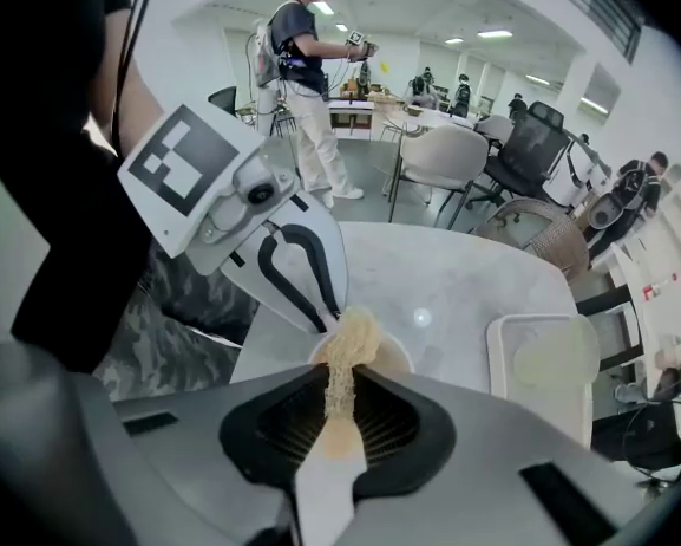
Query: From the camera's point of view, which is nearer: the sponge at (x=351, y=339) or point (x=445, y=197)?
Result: the sponge at (x=351, y=339)
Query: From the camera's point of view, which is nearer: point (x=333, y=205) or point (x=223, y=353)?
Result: point (x=223, y=353)
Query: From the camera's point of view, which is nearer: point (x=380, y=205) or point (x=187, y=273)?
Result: point (x=187, y=273)
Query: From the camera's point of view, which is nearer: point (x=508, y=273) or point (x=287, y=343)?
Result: point (x=287, y=343)
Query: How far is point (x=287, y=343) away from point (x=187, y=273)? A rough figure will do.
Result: 21 centimeters
